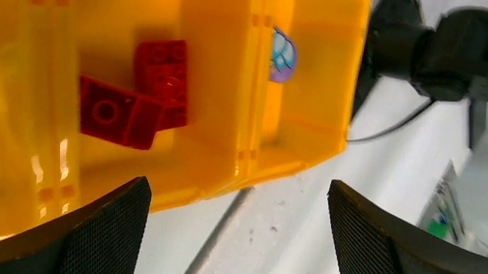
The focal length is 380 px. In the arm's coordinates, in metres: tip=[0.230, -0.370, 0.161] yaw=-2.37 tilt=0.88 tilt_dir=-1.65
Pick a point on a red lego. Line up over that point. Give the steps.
Red lego: pixel (119, 116)
Spot straight below the gripper: (124, 122)
Error right in the picture ≈ -0.001 m
Error up in the picture ≈ 0.003 m
Picture right, in the arm's axes = (cos(yaw), sin(yaw)) = (cos(-2.37), sin(-2.37)) = (-0.717, -0.697)
Picture up, in the arm's axes = (-sin(yaw), cos(yaw)) = (0.697, -0.717)
Move = error right × picture right + error up × picture up = -0.001 × (-0.717, -0.697) + 0.003 × (0.697, -0.717) = (0.003, -0.001) m
Goal = tip + move = (0.230, -0.370) + (0.003, -0.001) = (0.233, -0.371) m
Distance to move = √(0.003² + (-0.001)²) = 0.003 m
Already lined up (within 0.02 m)? 0.003 < 0.02, so yes
